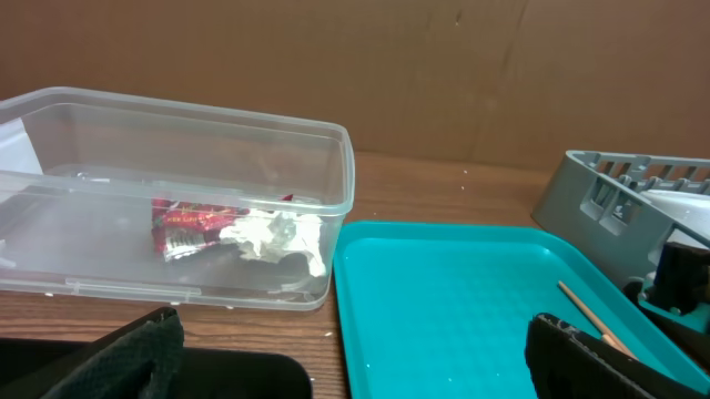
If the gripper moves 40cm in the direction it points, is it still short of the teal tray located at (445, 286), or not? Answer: Nope.
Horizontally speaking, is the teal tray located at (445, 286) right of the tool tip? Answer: Yep.
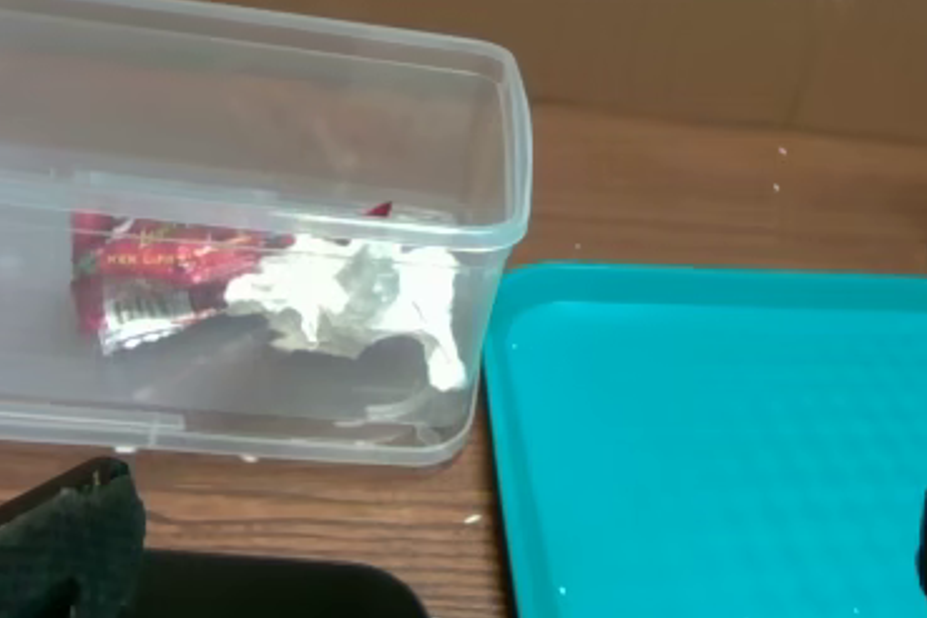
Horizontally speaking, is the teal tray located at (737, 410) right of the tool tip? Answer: Yep.
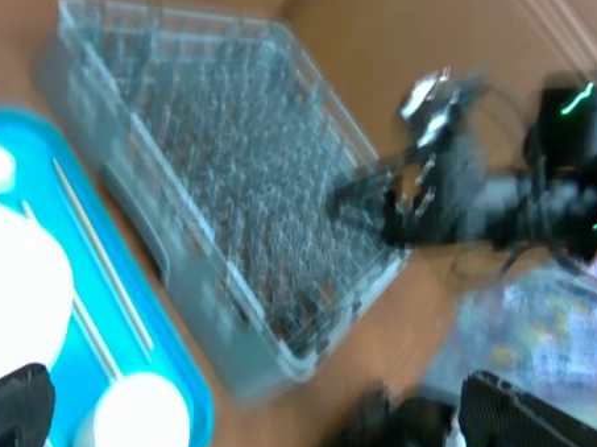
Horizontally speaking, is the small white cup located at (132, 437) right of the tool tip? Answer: Nope.
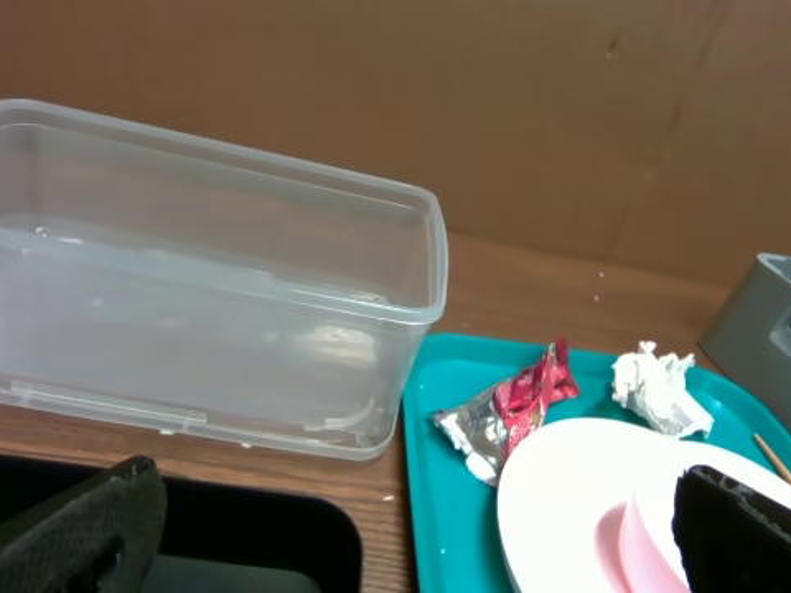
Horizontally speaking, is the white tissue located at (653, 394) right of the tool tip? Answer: Yep.
